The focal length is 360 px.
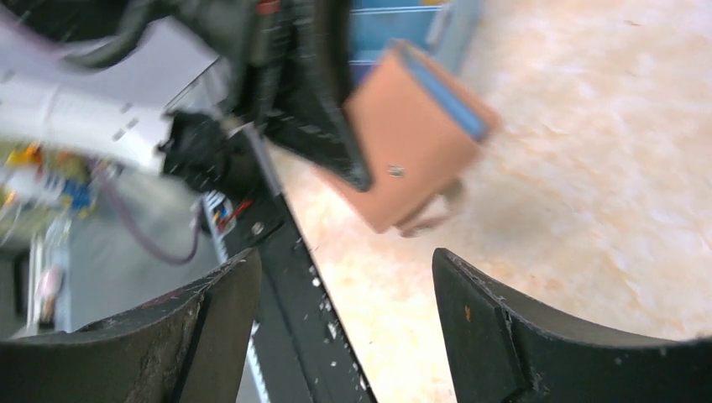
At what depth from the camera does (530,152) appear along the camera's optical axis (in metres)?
0.383

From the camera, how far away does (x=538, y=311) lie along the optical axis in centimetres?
8.3

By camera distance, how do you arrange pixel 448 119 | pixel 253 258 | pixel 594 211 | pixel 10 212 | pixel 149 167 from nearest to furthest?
1. pixel 253 258
2. pixel 448 119
3. pixel 594 211
4. pixel 149 167
5. pixel 10 212

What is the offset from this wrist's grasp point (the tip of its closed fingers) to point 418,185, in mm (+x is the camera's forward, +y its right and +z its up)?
(66, 41, 32)

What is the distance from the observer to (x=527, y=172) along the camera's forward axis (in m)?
0.377

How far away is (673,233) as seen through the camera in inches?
12.07

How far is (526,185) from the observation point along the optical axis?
373mm

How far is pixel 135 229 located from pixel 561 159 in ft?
2.173

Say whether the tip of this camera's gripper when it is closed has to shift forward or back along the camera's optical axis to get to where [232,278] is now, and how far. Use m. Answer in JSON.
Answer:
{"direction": "back", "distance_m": 0.038}

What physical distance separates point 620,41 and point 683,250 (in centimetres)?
22.3

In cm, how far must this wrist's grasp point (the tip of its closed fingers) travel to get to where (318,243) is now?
32.0

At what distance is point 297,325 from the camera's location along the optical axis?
0.437 meters

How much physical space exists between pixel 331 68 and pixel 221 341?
161mm

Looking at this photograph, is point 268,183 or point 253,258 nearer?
point 253,258

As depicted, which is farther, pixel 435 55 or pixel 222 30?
pixel 435 55

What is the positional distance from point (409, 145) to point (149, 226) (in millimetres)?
576

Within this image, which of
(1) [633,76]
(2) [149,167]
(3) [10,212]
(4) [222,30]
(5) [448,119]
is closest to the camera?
(5) [448,119]

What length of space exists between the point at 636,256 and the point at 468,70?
0.271 meters

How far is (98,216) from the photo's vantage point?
704mm

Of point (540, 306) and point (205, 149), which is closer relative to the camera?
point (540, 306)

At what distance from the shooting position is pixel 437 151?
197 millimetres

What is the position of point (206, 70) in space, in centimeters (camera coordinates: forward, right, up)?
(70.9, -29.5, 26.3)

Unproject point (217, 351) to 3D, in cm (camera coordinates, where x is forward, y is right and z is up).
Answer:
(9.9, -3.8, -4.1)

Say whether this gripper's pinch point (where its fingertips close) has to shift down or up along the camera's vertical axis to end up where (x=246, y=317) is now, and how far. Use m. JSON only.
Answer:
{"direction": "down", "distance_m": 0.019}

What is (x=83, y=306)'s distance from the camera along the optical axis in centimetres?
63.3

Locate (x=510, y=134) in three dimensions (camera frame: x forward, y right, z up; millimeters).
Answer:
(398, 169, 76)

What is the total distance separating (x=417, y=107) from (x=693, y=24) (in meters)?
0.359
